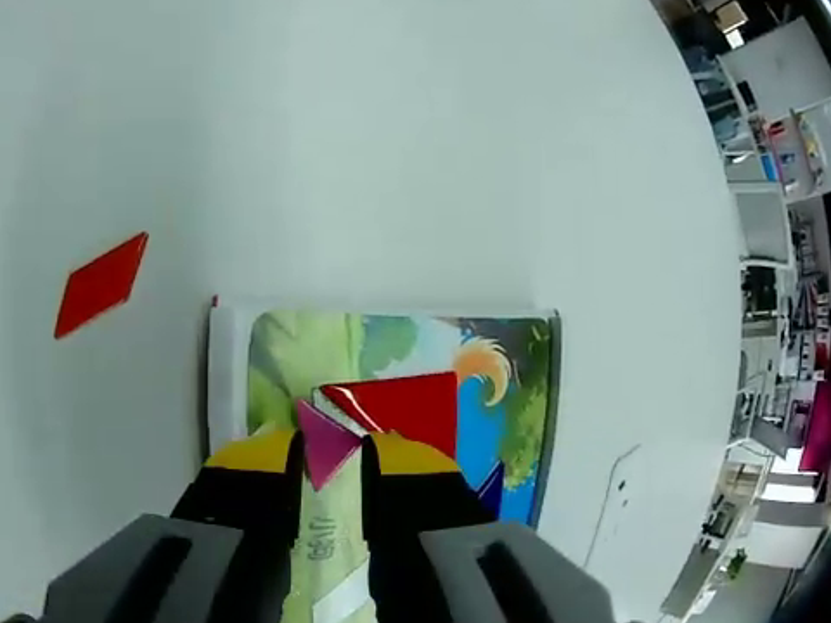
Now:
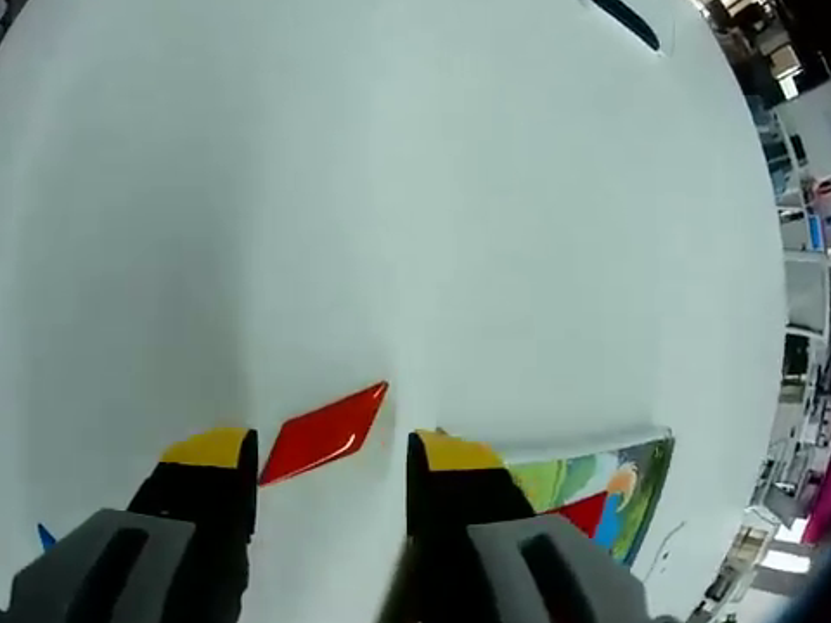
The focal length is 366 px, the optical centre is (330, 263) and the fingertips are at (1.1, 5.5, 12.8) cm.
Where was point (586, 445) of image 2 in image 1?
[409, 313]
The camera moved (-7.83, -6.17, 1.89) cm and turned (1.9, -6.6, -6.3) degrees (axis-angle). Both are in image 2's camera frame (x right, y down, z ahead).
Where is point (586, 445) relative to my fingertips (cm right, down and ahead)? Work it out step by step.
In image 1: (409, 313)
Lens distortion: too large to triangulate
Estimated depth ≈ 13.9 cm
Right of the camera ≈ 13.4 cm
Down from the camera ≈ 9.5 cm
From the fingertips = (right, down, depth) - fingertips = (13.4, 9.5, 13.9) - (1.1, 5.5, 12.8) = (12.3, 4.0, 1.1) cm
Is that point where the fingertips would close? no
